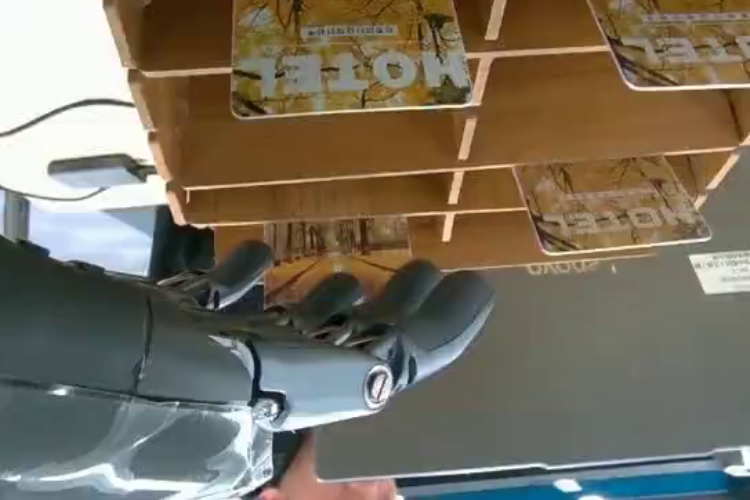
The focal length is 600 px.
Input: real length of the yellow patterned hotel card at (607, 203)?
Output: Approx. 5 cm
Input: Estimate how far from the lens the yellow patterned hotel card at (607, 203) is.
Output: Approx. 20 cm
